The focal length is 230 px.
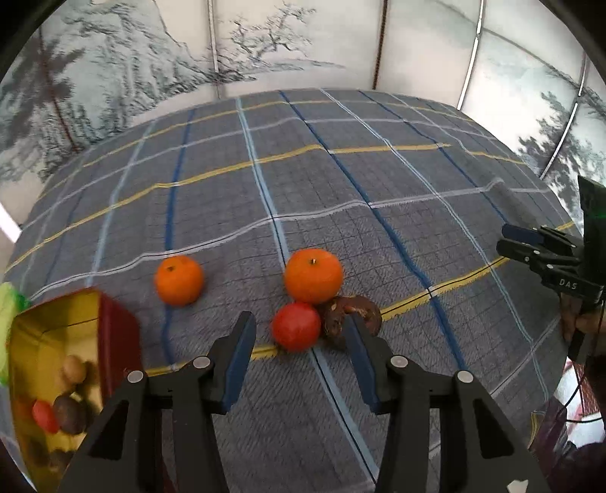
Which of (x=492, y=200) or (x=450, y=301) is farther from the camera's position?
(x=492, y=200)

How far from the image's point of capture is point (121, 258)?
18.6cm

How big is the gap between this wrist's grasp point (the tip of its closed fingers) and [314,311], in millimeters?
18

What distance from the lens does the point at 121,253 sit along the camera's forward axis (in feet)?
0.620

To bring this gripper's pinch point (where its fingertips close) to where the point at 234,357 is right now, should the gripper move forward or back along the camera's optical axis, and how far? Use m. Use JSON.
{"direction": "back", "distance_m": 0.056}

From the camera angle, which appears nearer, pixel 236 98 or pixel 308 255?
pixel 308 255

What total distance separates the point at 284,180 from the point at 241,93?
0.511 metres

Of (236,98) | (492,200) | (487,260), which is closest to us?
(487,260)

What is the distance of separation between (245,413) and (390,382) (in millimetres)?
106

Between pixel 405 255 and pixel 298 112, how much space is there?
334 millimetres

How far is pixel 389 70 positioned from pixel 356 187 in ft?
2.191

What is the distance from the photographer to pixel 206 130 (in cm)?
33.5

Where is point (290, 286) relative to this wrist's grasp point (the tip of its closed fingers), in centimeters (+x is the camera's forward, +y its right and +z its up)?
(2.1, -0.7, 1.6)

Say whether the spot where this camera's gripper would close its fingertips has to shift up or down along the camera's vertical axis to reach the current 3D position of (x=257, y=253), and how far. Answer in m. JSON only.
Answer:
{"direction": "up", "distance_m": 0.039}

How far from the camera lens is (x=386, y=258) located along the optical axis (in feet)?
0.628

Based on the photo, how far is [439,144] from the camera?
33.2 cm

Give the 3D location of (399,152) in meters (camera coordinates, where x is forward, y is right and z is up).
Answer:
(0.300, 0.145, 0.156)

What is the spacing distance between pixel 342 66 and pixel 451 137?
417 mm

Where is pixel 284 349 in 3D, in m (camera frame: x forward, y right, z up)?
(0.149, -0.011, -0.061)

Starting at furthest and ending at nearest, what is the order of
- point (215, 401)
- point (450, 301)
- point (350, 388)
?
point (450, 301) → point (350, 388) → point (215, 401)

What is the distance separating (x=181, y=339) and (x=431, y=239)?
23.8 cm

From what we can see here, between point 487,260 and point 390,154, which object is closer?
point 487,260

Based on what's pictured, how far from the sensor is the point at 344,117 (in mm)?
366

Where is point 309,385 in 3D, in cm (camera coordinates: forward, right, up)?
(13.5, 0.5, -8.3)

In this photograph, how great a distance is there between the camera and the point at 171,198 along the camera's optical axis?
233 millimetres

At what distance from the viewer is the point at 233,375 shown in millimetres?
69

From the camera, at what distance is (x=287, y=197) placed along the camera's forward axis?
232 mm
